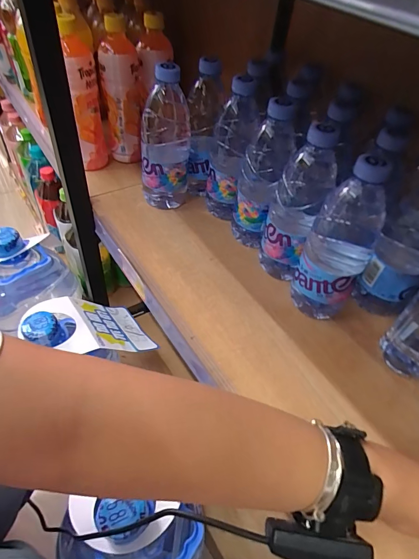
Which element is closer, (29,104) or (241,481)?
(241,481)

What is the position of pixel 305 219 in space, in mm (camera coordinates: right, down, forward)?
(111, -68, 404)

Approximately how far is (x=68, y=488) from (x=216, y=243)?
378mm

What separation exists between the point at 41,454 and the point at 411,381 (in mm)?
378

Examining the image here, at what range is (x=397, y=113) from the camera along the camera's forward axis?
0.409 m

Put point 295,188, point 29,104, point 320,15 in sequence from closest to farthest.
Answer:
point 295,188 → point 320,15 → point 29,104

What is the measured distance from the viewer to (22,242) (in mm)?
626

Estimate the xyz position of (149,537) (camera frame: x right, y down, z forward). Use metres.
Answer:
(-0.063, 0.267, 0.363)

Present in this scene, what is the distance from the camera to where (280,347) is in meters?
0.409

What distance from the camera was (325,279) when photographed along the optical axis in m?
0.388

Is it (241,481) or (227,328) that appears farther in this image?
(227,328)

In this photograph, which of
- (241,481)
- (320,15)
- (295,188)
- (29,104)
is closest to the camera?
(241,481)

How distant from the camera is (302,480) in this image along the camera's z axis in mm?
220

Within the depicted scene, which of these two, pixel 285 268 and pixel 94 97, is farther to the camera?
pixel 94 97

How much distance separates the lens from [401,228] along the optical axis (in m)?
0.378

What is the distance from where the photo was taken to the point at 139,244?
506 millimetres

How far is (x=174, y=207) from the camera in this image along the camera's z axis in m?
0.573

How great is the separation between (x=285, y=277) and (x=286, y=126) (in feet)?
0.623

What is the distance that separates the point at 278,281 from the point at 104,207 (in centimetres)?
29.8

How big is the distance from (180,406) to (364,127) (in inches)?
16.80

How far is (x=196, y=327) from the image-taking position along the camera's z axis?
0.422 metres

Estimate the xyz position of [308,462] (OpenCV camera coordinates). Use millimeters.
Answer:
(63, 116, 223)

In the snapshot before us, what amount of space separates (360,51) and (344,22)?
0.043m
